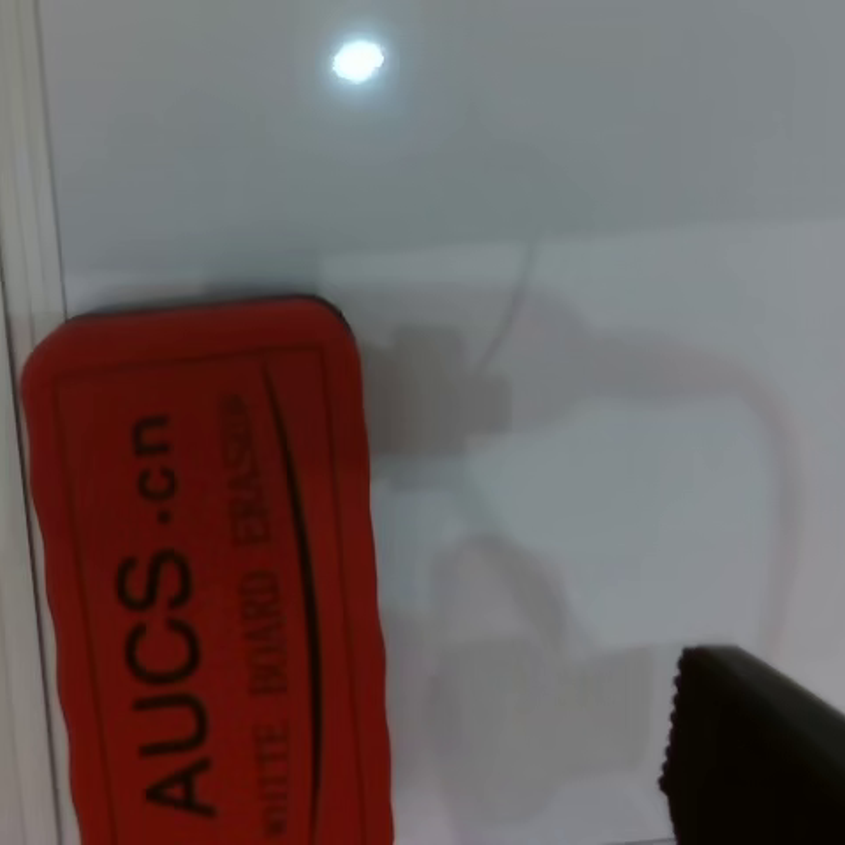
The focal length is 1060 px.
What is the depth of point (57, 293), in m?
0.18
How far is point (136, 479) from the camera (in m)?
0.17
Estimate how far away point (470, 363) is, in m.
0.19
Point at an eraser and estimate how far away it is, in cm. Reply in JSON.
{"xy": [208, 583], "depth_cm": 17.5}
